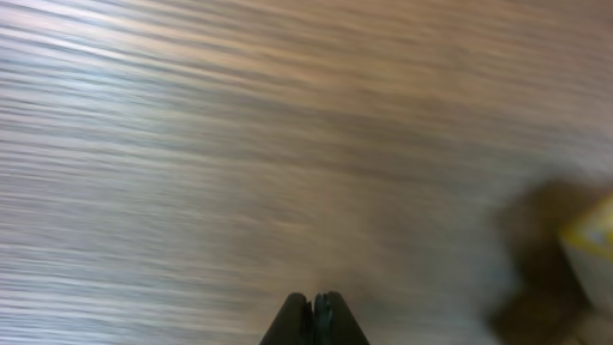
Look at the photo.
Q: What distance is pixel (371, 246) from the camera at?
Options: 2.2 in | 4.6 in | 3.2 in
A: 4.6 in
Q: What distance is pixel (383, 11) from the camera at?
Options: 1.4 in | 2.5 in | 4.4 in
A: 4.4 in
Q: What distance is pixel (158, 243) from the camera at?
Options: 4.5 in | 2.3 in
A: 4.5 in
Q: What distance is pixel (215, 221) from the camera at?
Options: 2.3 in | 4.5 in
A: 4.5 in
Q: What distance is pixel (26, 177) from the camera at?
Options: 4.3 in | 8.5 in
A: 4.3 in
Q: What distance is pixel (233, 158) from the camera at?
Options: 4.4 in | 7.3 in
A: 4.4 in
